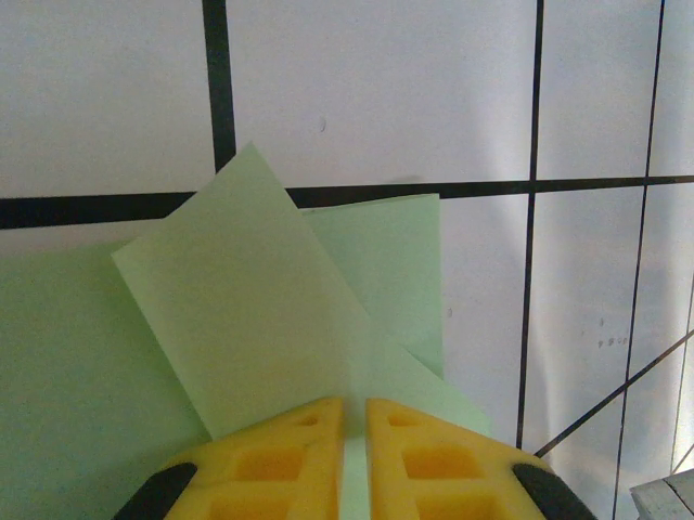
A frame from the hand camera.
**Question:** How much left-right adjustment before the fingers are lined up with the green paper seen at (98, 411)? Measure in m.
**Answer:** left by 0.039

